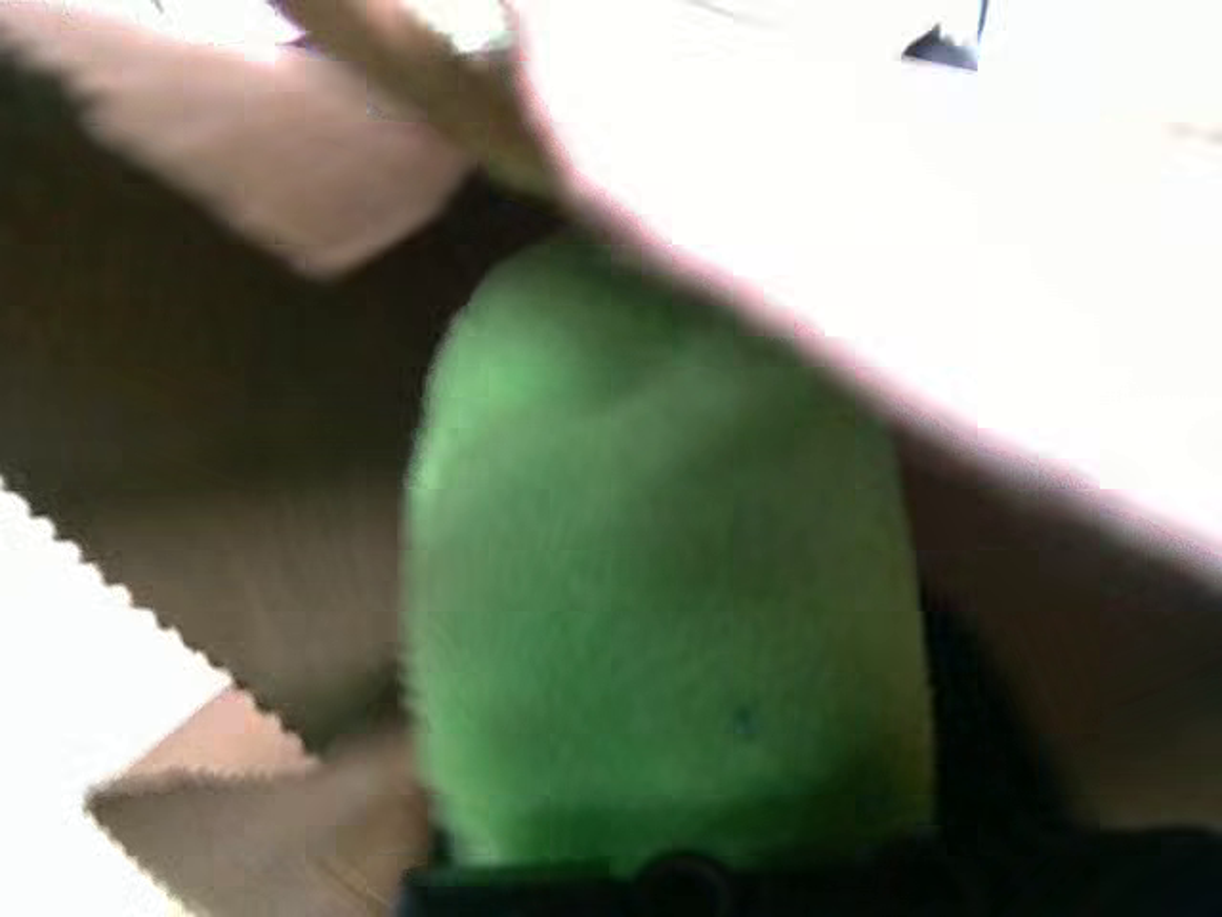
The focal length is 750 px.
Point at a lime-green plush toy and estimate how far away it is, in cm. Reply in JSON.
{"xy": [661, 593], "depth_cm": 6.0}
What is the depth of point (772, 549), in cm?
6.2
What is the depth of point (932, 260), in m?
0.087
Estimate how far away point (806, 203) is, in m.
0.088
